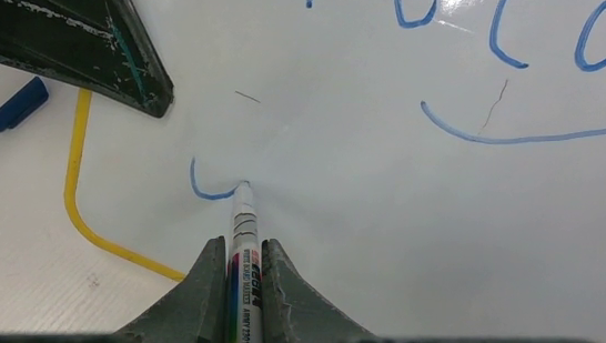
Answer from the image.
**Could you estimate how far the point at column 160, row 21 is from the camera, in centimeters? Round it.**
19 cm

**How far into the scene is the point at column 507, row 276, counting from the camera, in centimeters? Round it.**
22 cm

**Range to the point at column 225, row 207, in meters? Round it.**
0.23 m

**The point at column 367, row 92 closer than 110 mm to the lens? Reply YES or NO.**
NO

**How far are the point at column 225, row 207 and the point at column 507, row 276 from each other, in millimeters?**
131 mm

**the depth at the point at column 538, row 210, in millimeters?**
207 mm

